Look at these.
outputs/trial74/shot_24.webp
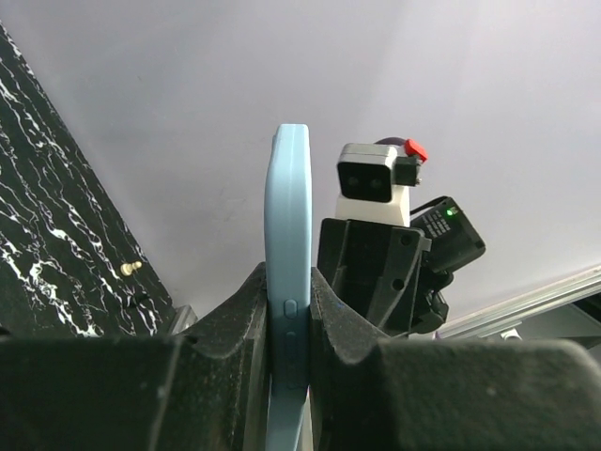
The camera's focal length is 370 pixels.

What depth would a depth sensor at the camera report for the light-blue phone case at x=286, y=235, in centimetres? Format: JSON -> {"result_cm": 9.6}
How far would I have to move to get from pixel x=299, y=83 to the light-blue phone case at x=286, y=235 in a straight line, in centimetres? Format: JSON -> {"result_cm": 60.3}
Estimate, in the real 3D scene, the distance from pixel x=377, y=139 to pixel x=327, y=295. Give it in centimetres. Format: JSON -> {"result_cm": 61.6}
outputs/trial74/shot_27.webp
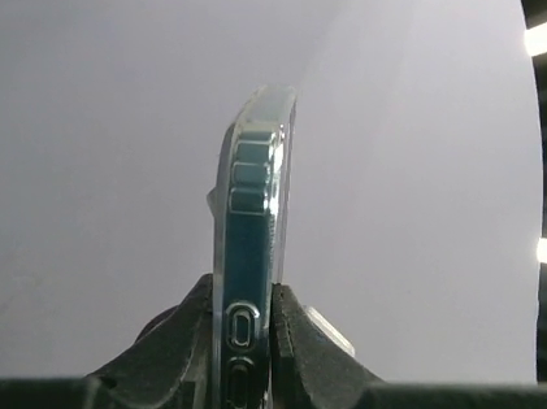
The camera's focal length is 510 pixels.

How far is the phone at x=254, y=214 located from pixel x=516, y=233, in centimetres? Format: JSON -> {"result_cm": 77.2}
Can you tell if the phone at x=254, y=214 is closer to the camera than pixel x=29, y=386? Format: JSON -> {"result": false}
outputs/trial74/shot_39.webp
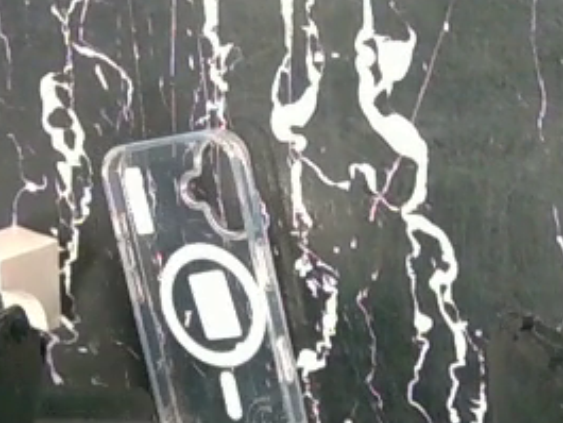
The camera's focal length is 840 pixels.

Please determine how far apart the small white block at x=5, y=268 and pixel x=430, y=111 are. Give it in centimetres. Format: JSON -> {"result_cm": 21.3}
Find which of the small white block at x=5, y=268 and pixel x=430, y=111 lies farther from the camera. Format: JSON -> {"result": "small white block at x=5, y=268"}
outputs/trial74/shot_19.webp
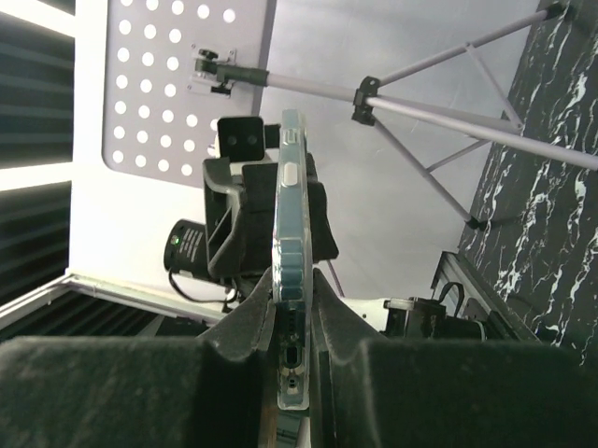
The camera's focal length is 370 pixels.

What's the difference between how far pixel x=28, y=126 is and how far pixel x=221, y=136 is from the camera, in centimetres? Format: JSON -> {"result_cm": 151.8}
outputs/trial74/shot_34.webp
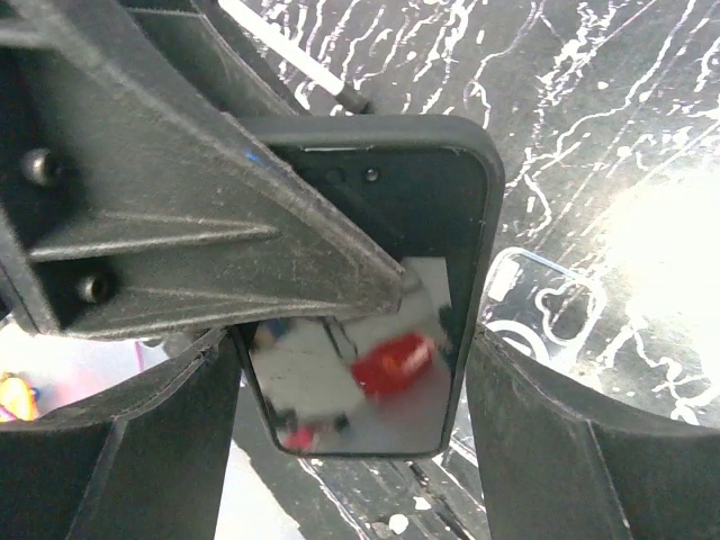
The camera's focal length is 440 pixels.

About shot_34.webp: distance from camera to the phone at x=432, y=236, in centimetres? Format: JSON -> {"result_cm": 10.7}
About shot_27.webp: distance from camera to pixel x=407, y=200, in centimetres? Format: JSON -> {"result_cm": 71.9}
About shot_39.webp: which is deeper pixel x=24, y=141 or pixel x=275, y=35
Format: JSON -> {"result": "pixel x=24, y=141"}
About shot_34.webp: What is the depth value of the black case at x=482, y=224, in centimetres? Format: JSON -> {"result_cm": 10.4}
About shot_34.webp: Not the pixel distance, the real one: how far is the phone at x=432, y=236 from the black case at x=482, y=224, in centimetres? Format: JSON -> {"result_cm": 1.2}
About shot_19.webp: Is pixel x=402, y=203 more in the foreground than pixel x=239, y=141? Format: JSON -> {"result": false}
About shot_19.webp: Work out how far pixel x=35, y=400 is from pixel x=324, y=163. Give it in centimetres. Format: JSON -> {"result_cm": 80.1}
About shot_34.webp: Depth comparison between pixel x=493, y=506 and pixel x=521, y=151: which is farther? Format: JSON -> {"result": "pixel x=521, y=151"}
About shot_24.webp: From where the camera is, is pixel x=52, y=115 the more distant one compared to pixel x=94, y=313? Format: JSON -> {"result": true}
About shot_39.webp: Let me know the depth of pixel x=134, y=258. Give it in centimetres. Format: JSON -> {"result_cm": 38.6}
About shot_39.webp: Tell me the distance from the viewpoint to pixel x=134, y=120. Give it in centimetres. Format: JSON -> {"result_cm": 36.6}
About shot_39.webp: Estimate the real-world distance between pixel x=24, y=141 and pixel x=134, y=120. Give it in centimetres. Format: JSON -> {"result_cm": 7.5}
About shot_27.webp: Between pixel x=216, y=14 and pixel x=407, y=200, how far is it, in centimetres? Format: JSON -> {"result_cm": 35.7}
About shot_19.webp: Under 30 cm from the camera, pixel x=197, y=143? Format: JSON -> {"result": false}
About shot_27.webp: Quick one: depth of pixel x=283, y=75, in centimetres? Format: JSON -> {"result_cm": 67.6}
